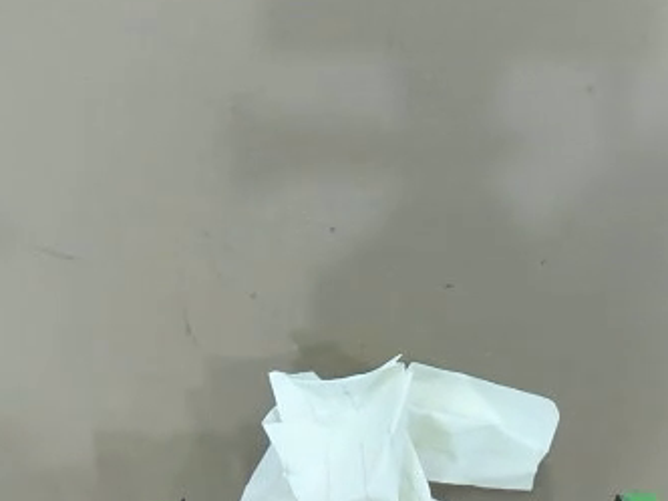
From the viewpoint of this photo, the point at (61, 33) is 6.0 inches away.
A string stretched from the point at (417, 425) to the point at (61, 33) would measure 4.5 inches.
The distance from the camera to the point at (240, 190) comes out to 6.0 inches.
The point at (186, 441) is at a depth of 6.5 inches.
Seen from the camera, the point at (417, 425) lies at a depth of 5.7 inches.
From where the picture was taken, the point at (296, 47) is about 5.7 inches away.
